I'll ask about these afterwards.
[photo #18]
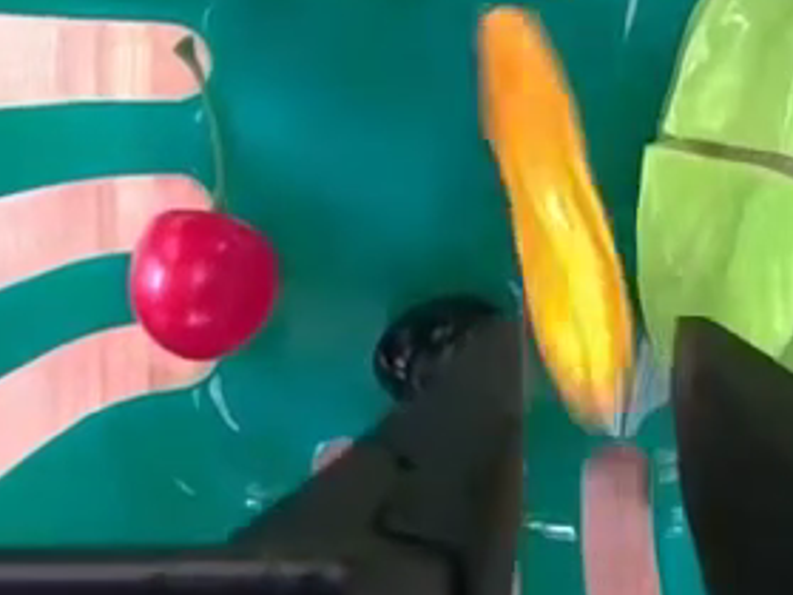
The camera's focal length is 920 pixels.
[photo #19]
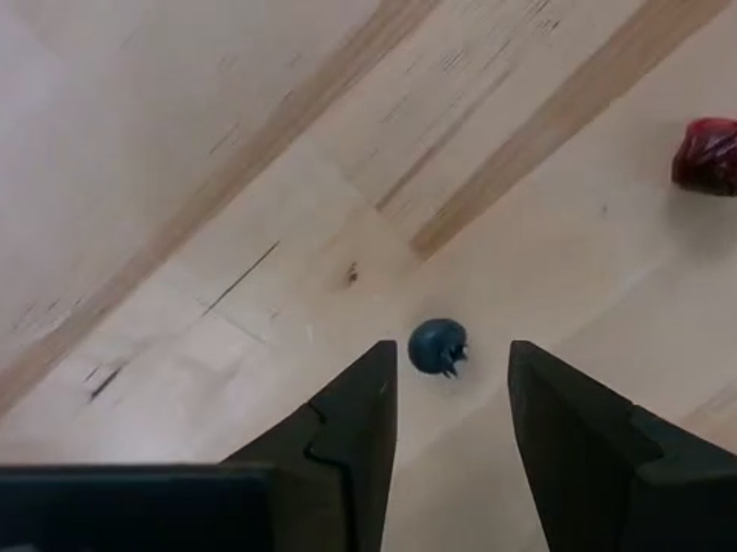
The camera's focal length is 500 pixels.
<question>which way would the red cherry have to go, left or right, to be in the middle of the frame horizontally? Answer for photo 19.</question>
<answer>left</answer>
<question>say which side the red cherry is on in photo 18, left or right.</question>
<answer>left</answer>
